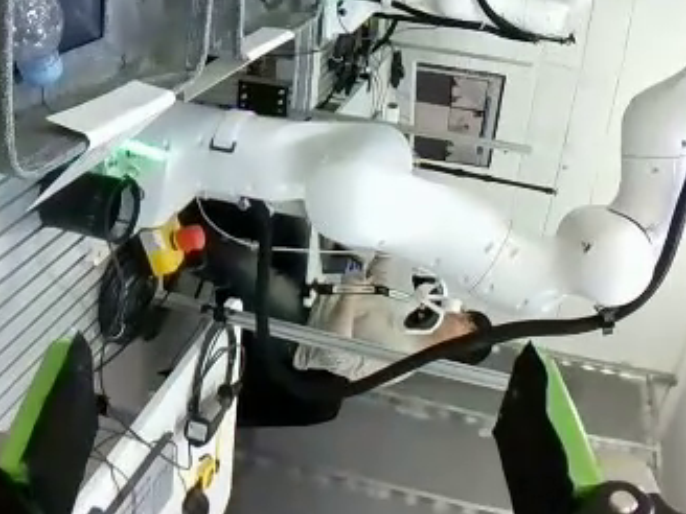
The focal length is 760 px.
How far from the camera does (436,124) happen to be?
9.622 feet

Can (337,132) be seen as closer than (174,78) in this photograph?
No

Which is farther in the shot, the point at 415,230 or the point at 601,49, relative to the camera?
the point at 601,49

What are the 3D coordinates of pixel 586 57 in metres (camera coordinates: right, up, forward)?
(1.107, 0.864, 3.202)

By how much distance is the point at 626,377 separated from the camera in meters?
4.117

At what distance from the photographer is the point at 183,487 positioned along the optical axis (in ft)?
4.212

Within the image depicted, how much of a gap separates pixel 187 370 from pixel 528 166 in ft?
8.725

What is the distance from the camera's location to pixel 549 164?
3.477 m

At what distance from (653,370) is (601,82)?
68.04 inches

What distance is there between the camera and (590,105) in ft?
10.825

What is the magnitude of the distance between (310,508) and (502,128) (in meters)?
1.907

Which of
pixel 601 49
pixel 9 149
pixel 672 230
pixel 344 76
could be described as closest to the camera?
pixel 9 149

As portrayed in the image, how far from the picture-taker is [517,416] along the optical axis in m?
0.137

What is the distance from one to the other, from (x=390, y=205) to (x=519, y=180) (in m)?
2.837

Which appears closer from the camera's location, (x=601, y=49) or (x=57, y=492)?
(x=57, y=492)

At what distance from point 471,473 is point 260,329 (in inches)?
95.64

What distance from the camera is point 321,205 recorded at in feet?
2.923

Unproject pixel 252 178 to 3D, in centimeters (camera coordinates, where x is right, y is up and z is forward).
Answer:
(-11.5, 9.9, 95.7)

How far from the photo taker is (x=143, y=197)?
99.8 centimetres

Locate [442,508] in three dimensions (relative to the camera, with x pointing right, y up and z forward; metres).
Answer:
(0.457, -1.117, 3.239)

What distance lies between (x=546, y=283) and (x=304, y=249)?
1.433 m

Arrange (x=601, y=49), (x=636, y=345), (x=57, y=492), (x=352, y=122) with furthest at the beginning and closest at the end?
1. (x=636, y=345)
2. (x=601, y=49)
3. (x=352, y=122)
4. (x=57, y=492)

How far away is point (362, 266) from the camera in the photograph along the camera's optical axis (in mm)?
2393
